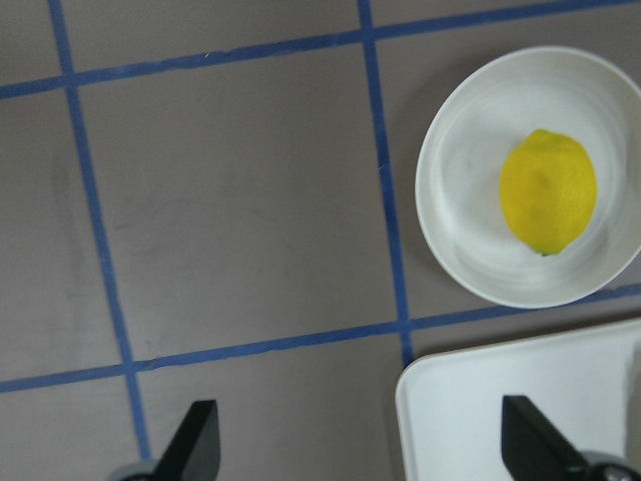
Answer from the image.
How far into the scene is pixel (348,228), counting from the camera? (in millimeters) 388
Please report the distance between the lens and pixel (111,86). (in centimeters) 36.6
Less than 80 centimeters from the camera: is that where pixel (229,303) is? Yep.
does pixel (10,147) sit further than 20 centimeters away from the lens Yep.
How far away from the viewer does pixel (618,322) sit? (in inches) 16.0
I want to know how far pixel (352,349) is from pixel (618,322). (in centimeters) 23.5
